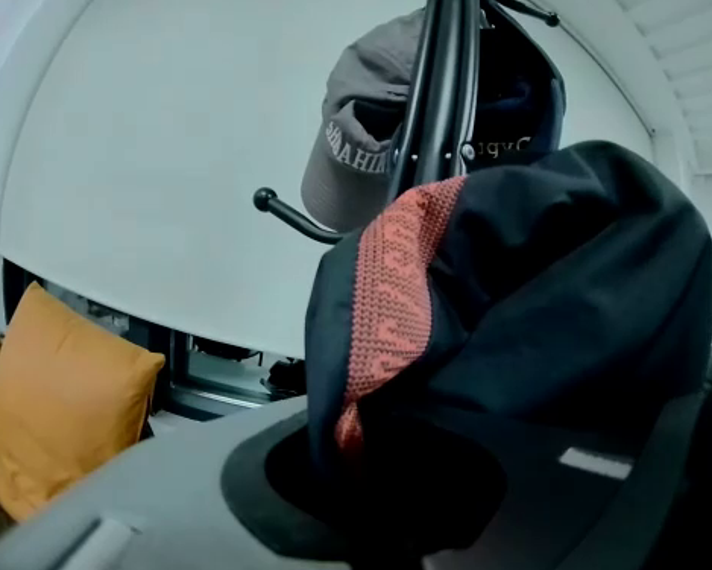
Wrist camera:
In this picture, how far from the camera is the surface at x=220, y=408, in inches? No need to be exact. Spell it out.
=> twenty-six inches
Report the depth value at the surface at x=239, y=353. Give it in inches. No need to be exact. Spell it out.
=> forty-six inches
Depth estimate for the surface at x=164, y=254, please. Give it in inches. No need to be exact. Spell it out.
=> eighteen inches
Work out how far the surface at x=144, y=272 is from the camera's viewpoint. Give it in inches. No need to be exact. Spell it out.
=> seventeen inches
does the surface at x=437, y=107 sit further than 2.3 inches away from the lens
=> yes
